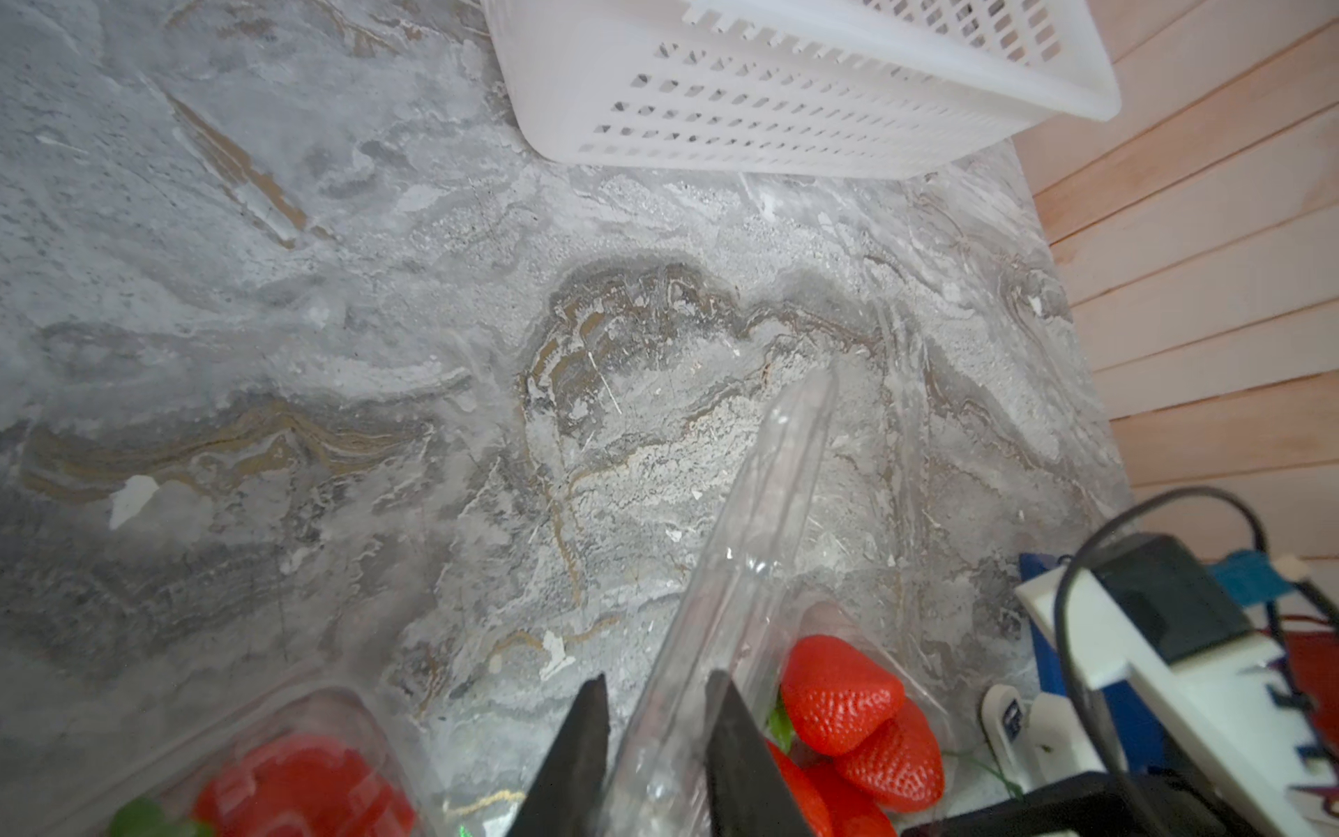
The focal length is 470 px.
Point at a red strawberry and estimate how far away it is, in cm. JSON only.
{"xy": [839, 695], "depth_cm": 16.0}
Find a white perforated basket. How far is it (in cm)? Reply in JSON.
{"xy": [848, 88], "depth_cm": 18.7}
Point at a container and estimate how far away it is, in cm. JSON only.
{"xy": [750, 556], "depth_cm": 20.0}
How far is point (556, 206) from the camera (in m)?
0.195
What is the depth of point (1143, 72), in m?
0.434
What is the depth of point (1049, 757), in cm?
22.3
